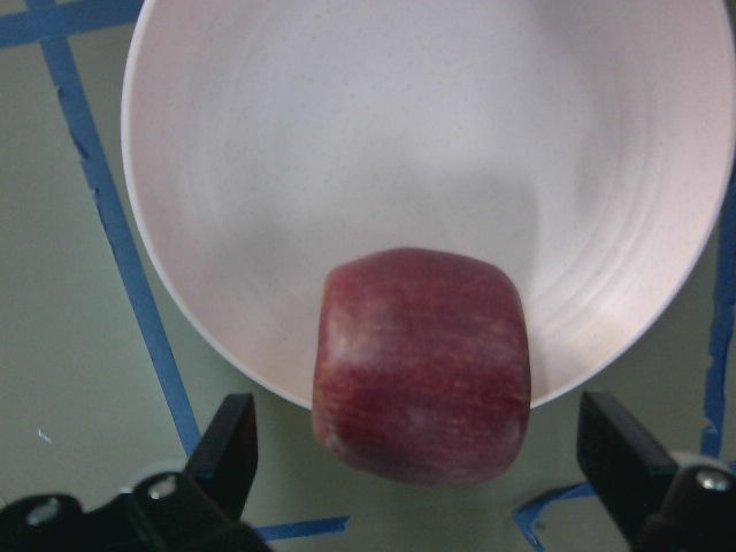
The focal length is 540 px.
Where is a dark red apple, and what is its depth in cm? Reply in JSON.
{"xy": [420, 401], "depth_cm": 14.7}
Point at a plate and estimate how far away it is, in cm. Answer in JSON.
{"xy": [547, 140], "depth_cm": 19.4}
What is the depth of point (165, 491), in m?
0.097
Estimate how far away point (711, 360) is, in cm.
23.5
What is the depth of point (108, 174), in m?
0.201
